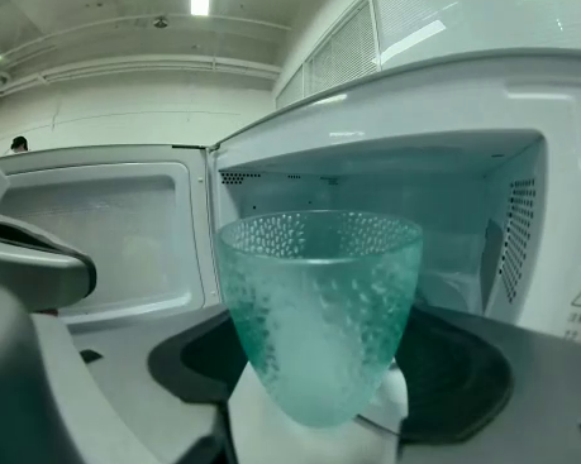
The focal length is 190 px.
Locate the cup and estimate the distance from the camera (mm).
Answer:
(318, 315), 49 mm

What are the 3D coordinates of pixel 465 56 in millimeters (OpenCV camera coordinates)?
(66, -68, 37)

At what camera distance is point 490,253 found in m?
0.123

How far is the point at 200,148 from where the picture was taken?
21.8 cm

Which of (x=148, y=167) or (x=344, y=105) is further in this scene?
(x=148, y=167)

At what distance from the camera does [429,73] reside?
0.051m

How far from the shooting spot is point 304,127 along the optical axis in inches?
4.40

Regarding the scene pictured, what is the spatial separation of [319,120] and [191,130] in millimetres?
3196

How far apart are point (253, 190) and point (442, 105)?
248 millimetres

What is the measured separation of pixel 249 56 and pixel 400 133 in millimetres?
3439

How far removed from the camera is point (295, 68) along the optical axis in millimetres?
1803

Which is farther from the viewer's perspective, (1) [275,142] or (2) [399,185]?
(2) [399,185]

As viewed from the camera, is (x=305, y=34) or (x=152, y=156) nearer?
(x=152, y=156)

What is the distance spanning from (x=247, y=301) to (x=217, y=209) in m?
0.209

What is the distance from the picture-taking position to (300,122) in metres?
0.113

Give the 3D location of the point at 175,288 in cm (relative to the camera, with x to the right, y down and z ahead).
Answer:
(-15.4, 7.7, 24.2)

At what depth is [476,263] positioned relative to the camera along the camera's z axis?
21.3 cm

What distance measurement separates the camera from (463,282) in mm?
221
